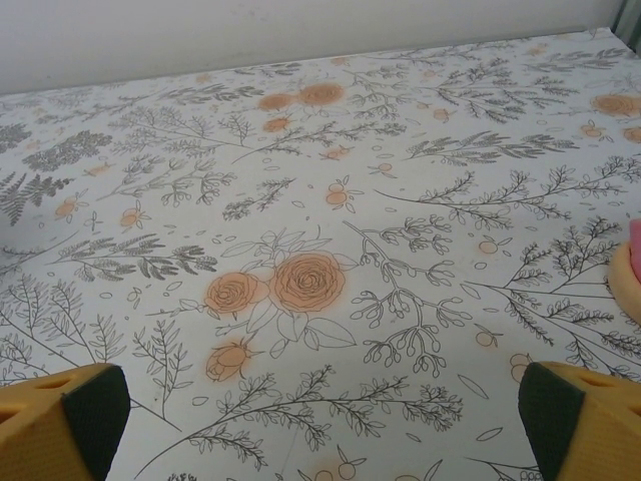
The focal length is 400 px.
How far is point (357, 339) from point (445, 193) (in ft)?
0.366

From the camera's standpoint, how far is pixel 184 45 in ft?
1.493

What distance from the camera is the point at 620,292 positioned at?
0.176 m

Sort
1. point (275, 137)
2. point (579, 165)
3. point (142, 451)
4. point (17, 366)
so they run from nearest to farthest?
point (142, 451), point (17, 366), point (579, 165), point (275, 137)

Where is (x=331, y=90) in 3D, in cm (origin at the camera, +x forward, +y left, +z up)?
(34.8, -0.8, 13.2)

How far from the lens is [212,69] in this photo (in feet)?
1.561

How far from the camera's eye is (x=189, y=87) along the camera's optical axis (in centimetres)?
39.0

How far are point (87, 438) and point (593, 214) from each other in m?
0.246

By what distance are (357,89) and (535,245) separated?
208 millimetres

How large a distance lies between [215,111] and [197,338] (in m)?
0.227

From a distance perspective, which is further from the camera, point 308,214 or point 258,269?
point 308,214

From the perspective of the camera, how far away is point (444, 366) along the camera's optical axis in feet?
0.556

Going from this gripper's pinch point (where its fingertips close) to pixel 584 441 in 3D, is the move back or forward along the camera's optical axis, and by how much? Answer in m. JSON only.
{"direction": "back", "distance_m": 0.021}

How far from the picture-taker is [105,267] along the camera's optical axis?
0.776 ft

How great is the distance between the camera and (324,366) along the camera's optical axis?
0.176 m

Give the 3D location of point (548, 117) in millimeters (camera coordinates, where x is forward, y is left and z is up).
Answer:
(282, -163, 88)

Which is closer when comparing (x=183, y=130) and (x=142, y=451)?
(x=142, y=451)

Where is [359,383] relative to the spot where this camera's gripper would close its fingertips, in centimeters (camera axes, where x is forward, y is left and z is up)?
(7.6, -1.6, -2.8)

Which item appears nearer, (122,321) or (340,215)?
(122,321)

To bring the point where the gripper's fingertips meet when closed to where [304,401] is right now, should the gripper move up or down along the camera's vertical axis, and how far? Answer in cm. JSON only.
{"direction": "down", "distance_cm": 3.4}

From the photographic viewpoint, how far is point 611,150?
249 mm

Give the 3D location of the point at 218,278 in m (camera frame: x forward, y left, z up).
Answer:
(0.219, 0.057, -0.021)

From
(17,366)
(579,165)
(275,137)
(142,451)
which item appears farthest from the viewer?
(275,137)

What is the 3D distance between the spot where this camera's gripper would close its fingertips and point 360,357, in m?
0.087

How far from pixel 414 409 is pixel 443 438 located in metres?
0.015

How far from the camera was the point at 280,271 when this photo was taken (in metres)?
0.217

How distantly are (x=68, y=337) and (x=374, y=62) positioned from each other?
0.334 meters
